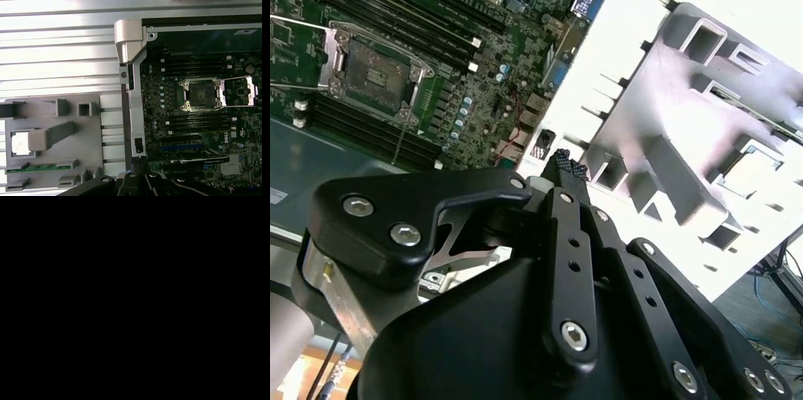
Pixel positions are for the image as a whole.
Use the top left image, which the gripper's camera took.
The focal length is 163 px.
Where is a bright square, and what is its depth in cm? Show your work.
Position in the image: (18, 144)
Edge pixels: (20, 132), (21, 154)
Span in the image = sqrt((21 - 20)^2 + (154 - 132)^2) = 22 px
Real span ≈ 5.0 cm
Distance = focal length * real span / span in the image = 163 * 5.0 / 22 = 37.0 cm
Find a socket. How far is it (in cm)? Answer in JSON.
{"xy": [199, 95], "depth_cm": 36.3}
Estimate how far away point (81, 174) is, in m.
0.367
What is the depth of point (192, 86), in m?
0.362
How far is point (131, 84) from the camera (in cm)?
23.0
